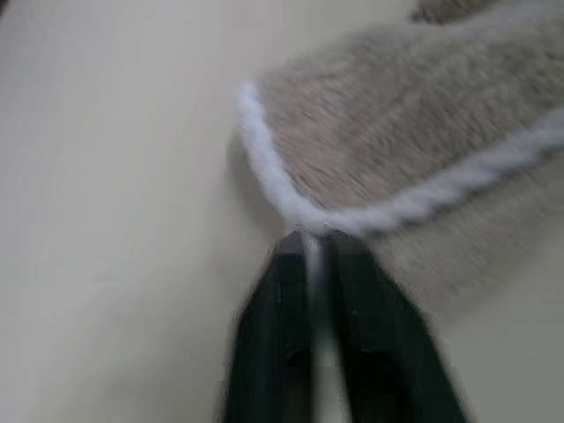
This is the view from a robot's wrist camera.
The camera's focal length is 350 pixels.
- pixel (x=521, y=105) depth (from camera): 8 centimetres
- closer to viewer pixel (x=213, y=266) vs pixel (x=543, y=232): pixel (x=543, y=232)
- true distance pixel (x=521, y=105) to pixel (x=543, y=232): 3 centimetres
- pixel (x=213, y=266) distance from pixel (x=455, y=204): 8 centimetres
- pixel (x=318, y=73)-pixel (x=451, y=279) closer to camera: pixel (x=451, y=279)
